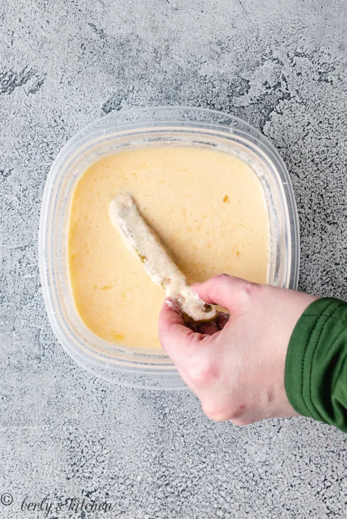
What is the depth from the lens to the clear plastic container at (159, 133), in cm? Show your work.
Edges: (168, 106), (168, 390)
Real span parallel to the image plane ~ 17.0 cm
Span in pixels = 390 - 106 = 284 px
Focal length ~ 770 px
Depth = focal length * real span / span in pixels = 770 * 17.0 / 284 = 46.1 cm
